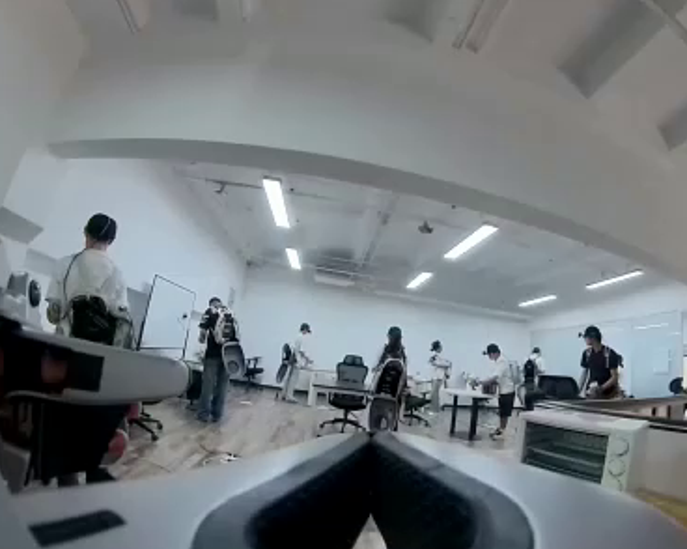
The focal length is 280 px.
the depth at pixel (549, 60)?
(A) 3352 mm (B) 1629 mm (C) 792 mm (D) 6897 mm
(B)
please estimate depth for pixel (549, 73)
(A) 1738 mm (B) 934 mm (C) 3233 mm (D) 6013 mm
(A)
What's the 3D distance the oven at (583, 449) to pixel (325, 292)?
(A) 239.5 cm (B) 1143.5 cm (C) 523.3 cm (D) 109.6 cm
(C)
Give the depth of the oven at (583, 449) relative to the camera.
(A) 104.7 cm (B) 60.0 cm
(B)
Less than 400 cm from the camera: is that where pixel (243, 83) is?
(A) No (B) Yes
(B)
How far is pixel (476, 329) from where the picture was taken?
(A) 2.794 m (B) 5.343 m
(B)
